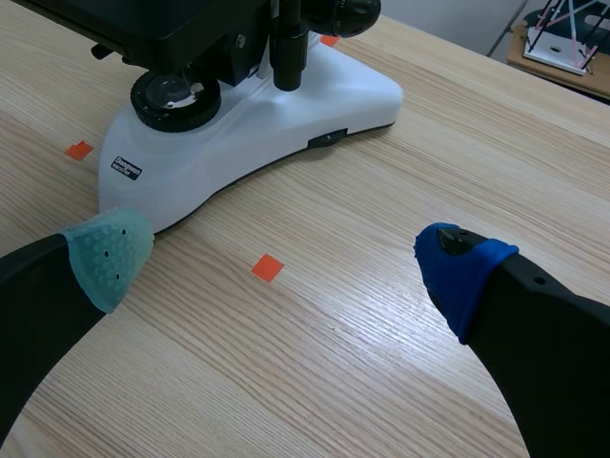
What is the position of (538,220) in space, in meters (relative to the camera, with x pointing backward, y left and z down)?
(-0.344, -0.211, -0.006)

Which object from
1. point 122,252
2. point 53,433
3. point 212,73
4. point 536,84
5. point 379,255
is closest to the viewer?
point 122,252

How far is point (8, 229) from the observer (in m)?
0.304

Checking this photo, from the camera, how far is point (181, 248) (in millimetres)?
306

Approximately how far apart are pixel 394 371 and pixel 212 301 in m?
0.145

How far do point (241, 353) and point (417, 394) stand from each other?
0.424 ft

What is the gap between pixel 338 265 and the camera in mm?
309

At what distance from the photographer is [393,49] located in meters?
0.460

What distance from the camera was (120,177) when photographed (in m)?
0.273

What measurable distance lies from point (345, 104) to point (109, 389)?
292 millimetres

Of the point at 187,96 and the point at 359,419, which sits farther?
the point at 187,96

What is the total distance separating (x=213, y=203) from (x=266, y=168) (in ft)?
0.201

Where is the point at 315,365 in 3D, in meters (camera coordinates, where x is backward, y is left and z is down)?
(-0.268, -0.003, 0.100)

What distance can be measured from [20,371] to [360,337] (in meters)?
0.231

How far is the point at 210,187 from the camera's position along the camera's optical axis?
306 millimetres

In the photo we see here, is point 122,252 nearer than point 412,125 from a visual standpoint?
Yes

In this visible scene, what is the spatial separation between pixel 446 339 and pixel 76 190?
335 mm

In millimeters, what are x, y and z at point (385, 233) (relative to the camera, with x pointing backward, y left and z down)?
(-327, -65, 5)

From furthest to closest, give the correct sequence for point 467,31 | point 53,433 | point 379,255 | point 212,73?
point 467,31, point 379,255, point 212,73, point 53,433

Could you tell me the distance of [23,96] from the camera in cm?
38.0

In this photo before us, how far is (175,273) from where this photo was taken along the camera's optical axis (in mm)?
296

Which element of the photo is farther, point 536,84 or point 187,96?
point 536,84

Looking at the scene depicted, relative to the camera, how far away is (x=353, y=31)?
0.276 meters
